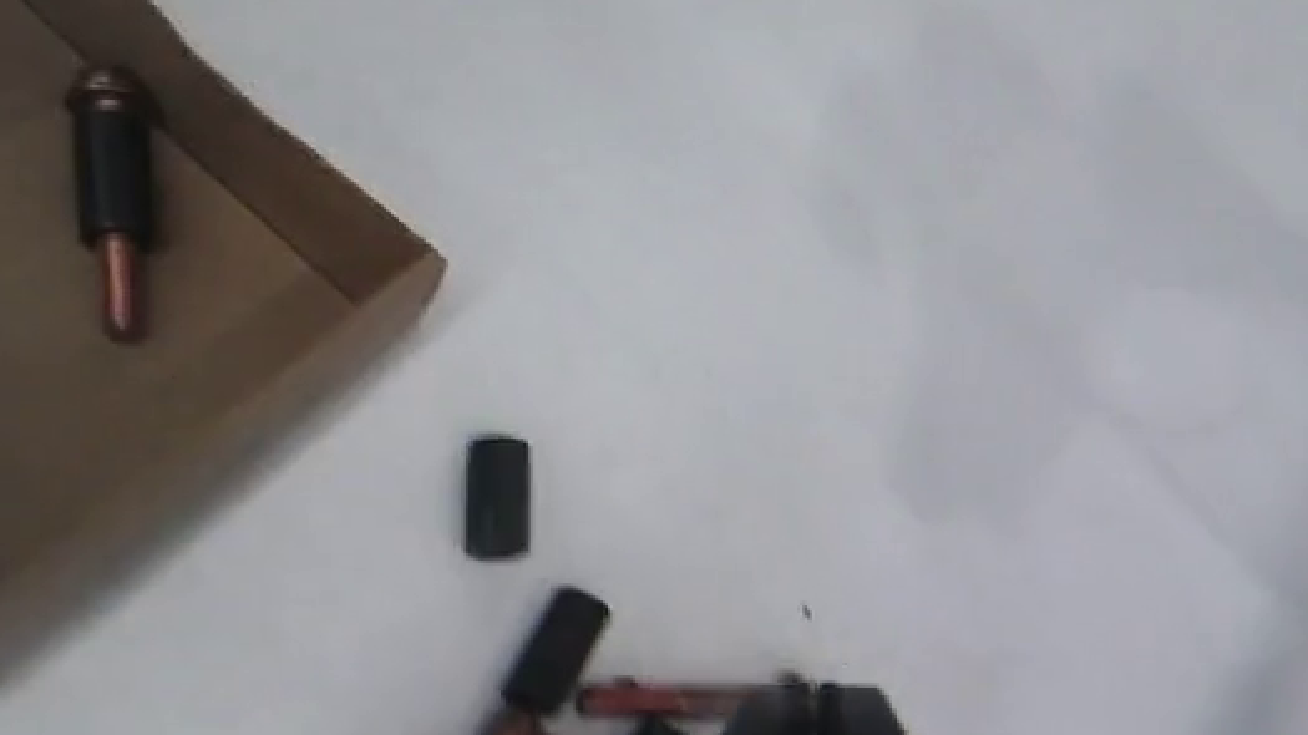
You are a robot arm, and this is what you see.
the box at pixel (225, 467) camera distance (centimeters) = 29.4
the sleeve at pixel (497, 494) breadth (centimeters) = 1.7
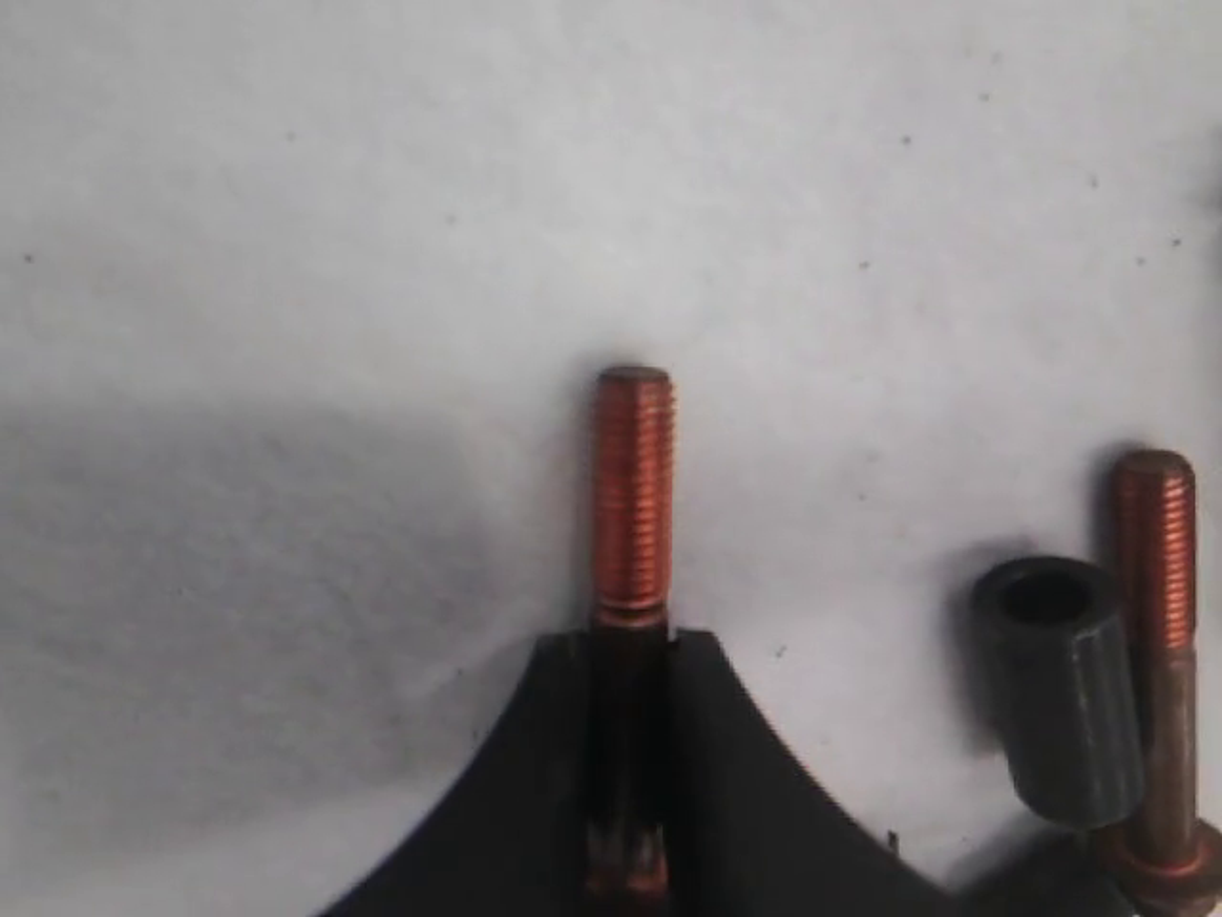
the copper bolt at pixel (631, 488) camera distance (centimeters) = 10.7
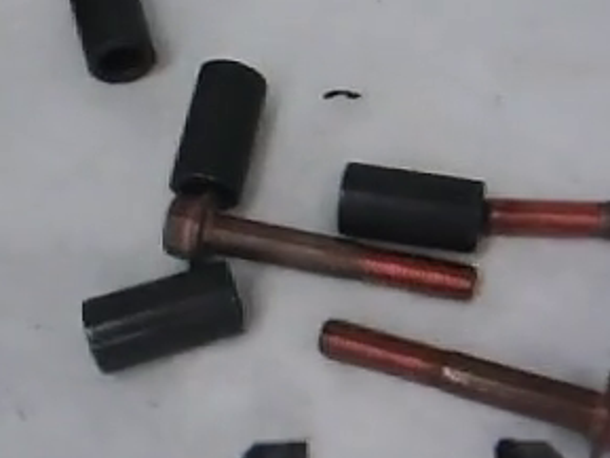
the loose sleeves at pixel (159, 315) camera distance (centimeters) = 23.0
